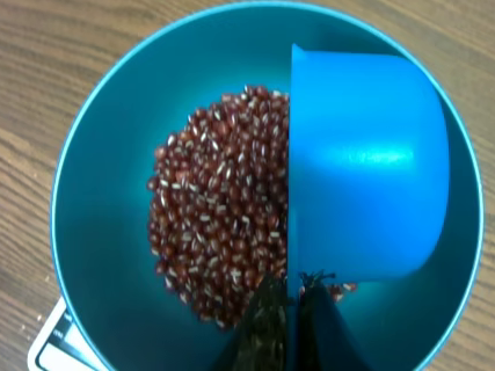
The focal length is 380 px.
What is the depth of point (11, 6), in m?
0.256
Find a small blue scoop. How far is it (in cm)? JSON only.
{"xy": [368, 129], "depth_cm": 10.1}
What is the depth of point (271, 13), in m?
0.160
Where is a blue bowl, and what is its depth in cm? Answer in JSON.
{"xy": [218, 51], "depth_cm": 17.3}
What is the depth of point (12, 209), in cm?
23.4
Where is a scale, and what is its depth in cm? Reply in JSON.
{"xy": [62, 353], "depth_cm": 20.8}
